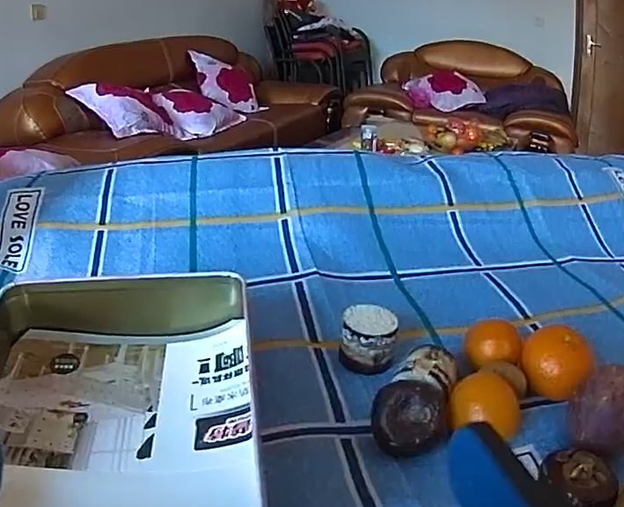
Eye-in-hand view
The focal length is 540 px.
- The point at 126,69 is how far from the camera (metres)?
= 2.675
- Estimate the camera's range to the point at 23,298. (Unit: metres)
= 0.302
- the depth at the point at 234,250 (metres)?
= 0.432
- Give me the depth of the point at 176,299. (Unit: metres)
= 0.317
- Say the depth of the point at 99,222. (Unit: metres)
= 0.436
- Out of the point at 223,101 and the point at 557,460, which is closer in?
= point at 557,460
